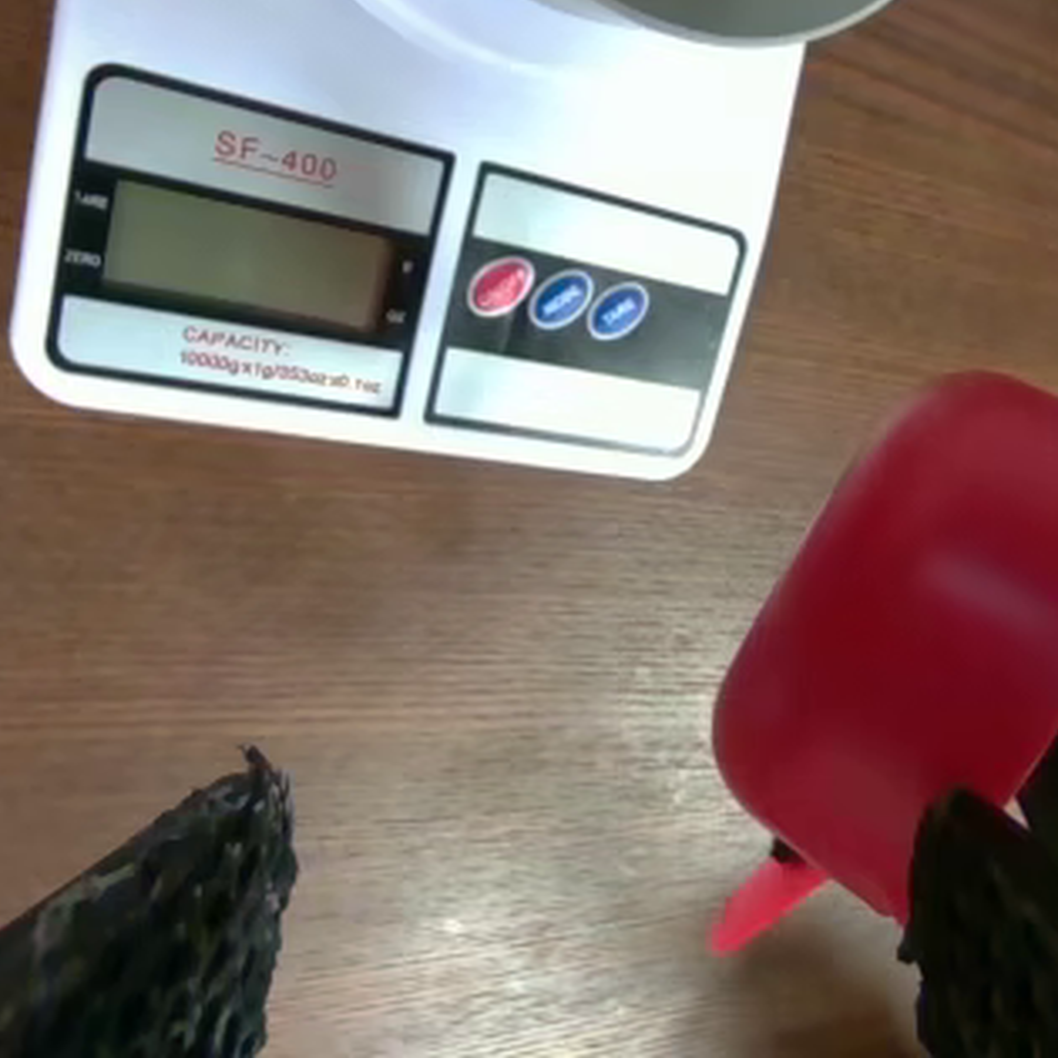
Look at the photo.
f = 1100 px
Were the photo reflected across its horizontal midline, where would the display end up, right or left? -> Left.
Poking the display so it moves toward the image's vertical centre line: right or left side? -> Left.
